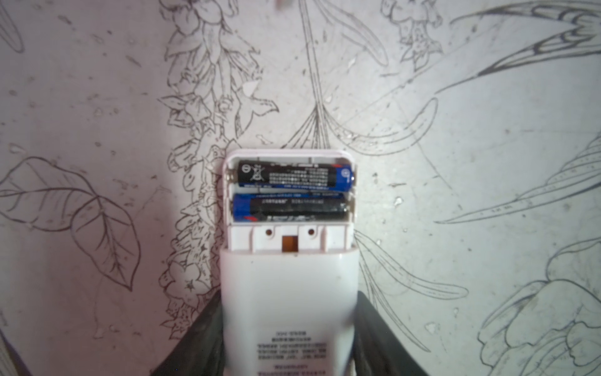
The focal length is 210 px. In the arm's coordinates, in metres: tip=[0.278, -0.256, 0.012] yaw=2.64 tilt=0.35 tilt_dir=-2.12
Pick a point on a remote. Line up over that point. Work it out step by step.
Remote: at (288, 293)
Where the gripper would land: (286, 306)
Error right in the image ≈ -0.001 m
Error up in the image ≈ 0.016 m
Image right, in the arm's axes = (cos(yaw), sin(yaw)) = (cos(2.64), sin(2.64)) = (-0.877, 0.481)
Image up, in the arm's axes = (-sin(yaw), cos(yaw)) = (-0.481, -0.877)
Move = error right * image right + error up * image up = -0.001 * (-0.877, 0.481) + 0.016 * (-0.481, -0.877) = (-0.007, -0.015) m
New position = tip + move = (0.278, -0.256) + (-0.007, -0.015) = (0.271, -0.271) m
Distance to move = sqrt((-0.007)^2 + (-0.015)^2) = 0.017 m
Lined up before the move (within 0.02 m)? 0.017 < 0.02, so yes
